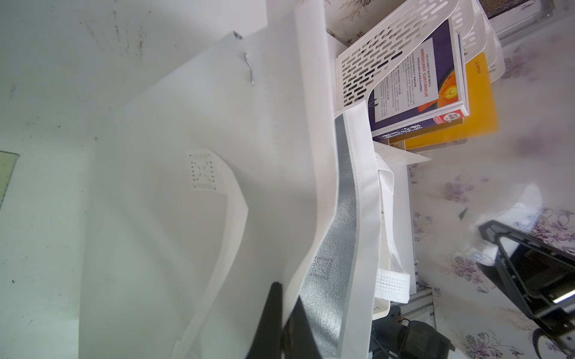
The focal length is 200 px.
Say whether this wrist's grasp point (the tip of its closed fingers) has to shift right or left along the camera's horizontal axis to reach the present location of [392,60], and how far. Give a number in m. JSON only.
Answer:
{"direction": "right", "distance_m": 0.239}

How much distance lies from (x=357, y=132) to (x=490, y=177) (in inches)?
29.02

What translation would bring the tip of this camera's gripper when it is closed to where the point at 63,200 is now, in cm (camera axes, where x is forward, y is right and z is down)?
(15.3, -27.2, -2.3)

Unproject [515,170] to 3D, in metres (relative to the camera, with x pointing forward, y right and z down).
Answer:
(0.595, 0.685, -0.019)

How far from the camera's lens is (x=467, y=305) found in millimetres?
645

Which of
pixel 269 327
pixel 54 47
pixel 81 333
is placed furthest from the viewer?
pixel 54 47

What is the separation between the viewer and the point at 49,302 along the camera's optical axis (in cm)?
23.2

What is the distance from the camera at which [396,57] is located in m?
0.438

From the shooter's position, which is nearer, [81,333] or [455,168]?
[81,333]

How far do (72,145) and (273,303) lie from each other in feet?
1.101

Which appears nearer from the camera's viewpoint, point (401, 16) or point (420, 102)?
point (420, 102)

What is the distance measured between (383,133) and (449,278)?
1.907ft

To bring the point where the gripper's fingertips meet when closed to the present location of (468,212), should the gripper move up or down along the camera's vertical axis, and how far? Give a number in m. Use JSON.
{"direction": "down", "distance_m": 0.061}

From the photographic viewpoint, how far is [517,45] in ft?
1.998

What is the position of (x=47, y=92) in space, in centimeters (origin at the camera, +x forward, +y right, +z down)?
(25.3, -29.9, -10.0)

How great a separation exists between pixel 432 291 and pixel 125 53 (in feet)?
3.411

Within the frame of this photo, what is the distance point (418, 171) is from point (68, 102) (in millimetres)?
976

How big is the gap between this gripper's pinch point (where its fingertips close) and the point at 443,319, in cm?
90.5

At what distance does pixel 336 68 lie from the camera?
578mm

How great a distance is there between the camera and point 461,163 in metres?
0.694

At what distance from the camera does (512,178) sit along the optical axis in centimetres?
59.7

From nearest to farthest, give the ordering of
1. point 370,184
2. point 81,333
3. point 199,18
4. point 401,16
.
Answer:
point 370,184 → point 81,333 → point 199,18 → point 401,16

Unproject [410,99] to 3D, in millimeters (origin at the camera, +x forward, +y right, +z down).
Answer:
(423, 265, -153)

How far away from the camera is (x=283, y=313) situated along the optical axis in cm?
7.3

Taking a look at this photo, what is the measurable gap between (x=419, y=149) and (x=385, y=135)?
19.5 centimetres

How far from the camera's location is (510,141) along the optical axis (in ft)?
1.994
